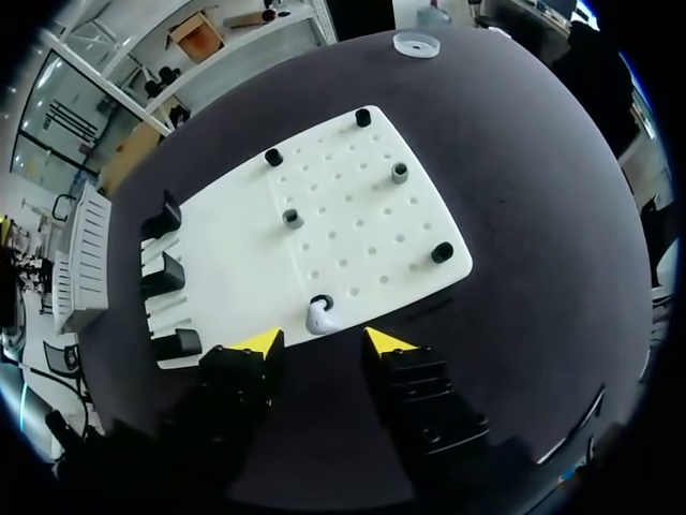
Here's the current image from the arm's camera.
| lens-to-white earbud at (x=317, y=315) distance (centimetres) | 12 |
| depth at point (x=412, y=202) (centimetres) | 15 |
| est. distance the white earbud at (x=317, y=315) to the white board at (x=355, y=215) (centimetres) | 7 |
| range to the white board at (x=355, y=215) (centimetres) | 15 |
| point (x=265, y=311) depth estimate (centimetres) | 15 |
